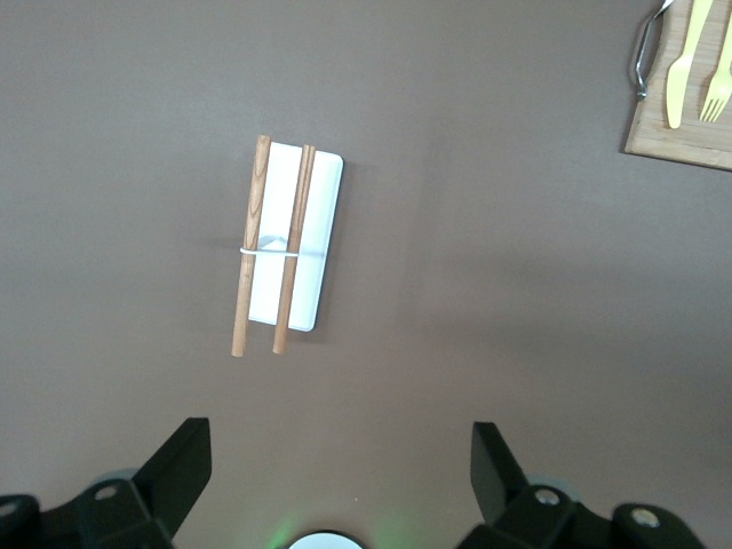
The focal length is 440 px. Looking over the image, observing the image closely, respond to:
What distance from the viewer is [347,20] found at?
21.01 inches

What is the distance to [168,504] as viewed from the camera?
0.395ft

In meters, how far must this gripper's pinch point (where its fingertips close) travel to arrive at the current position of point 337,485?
0.556

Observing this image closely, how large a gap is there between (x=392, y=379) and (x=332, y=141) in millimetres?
331

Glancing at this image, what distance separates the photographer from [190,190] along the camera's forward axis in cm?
58.6

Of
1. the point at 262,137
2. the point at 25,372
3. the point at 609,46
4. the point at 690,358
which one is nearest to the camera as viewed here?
the point at 262,137

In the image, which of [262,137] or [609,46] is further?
[609,46]

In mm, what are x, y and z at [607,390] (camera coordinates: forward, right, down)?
(606, 328, 153)

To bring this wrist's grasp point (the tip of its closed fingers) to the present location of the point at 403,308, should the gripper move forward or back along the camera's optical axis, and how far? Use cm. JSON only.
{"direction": "forward", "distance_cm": 43.7}

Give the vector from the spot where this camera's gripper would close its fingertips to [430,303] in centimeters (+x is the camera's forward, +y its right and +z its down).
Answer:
(43.3, 9.2, -2.9)

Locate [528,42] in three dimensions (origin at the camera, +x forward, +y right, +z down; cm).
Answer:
(52.7, 19.1, -28.3)

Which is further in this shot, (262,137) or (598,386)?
(598,386)

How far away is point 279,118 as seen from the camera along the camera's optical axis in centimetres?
56.1

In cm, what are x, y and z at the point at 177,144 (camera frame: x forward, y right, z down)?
(57.5, -25.0, -17.6)

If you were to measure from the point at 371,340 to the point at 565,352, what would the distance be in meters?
0.265

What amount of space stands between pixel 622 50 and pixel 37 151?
755 millimetres

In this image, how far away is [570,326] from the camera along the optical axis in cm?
59.1

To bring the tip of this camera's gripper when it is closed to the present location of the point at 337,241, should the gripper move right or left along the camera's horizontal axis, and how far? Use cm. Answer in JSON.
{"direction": "left", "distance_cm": 3.2}

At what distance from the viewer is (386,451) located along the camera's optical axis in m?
0.645

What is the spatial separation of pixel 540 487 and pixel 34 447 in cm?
82.4

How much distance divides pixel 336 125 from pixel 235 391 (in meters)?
0.397

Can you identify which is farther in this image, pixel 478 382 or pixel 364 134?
pixel 478 382

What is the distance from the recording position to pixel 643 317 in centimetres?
58.3

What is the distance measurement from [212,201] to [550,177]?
439 mm

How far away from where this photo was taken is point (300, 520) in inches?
26.67

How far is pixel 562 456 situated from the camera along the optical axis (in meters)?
0.629

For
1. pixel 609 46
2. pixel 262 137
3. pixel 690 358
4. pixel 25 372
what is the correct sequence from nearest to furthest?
pixel 262 137, pixel 609 46, pixel 690 358, pixel 25 372
